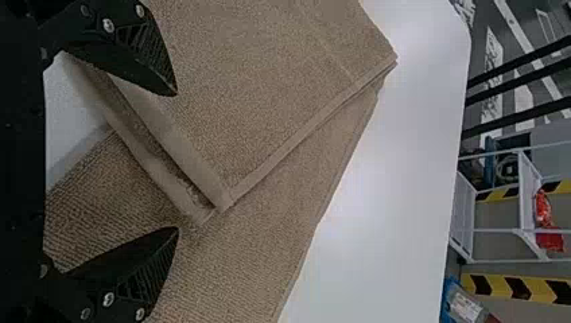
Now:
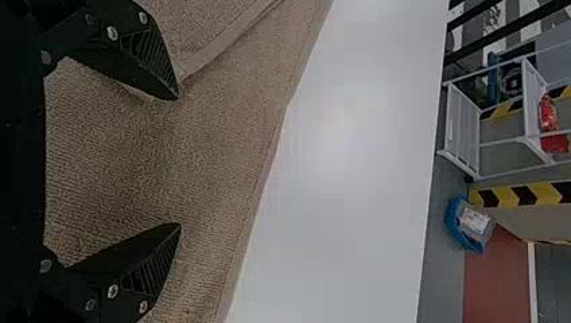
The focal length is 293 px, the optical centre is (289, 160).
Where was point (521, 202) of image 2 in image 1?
[515, 295]
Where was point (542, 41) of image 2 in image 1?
[536, 136]
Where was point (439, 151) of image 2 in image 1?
hidden
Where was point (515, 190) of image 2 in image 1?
[508, 281]
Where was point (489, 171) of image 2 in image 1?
[482, 256]
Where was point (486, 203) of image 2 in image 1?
[478, 290]
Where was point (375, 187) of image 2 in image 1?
out of view
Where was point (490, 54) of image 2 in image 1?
[488, 138]
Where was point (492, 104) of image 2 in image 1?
[487, 187]
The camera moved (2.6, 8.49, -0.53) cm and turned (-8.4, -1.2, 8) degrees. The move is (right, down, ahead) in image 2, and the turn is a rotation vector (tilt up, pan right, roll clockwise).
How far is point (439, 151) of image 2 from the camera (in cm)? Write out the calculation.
Same point in image 1: hidden, so can't triangulate
Estimated depth ~ 179.1 cm
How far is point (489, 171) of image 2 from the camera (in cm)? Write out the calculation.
Same point in image 1: (482, 256)
Lens distortion: small
With the camera's turn undone = (482, 256) rotated by (8.4, 1.2, -8) degrees = (493, 184)
Parallax in y = 184 - 171 = 13 px
Pixels from centre = 184 - 160 = 24 px
Depth = (focal length * move down - pixels from centre * move ahead) / parallax = (293 * 8.49 - 24 * (-0.53)) / 13 = (2487.57 - (-12.72)) / 13 = 2500.29 / 13 = 192.3 cm
